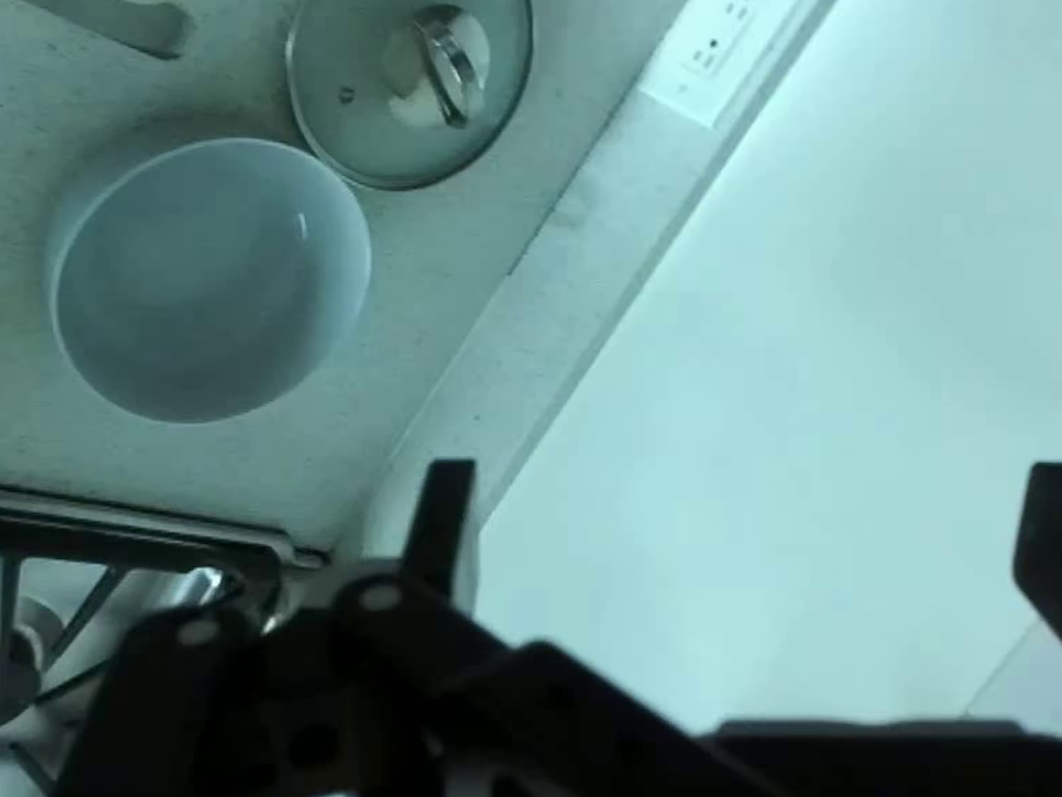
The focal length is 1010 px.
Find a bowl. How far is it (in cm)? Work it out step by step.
Pixel: (206, 253)
Edge pixels: (48, 244), (359, 312)
Size in the image = √((359 - 48)² + (312 - 244)²) = 318 px
Actual size ≈ 17.7 cm
Depth = focal length · actual size / size in the image = 1010 · 17.7 / 318 = 56.2 cm
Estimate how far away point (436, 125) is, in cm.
63.1
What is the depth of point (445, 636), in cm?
10.6
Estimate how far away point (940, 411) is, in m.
0.568
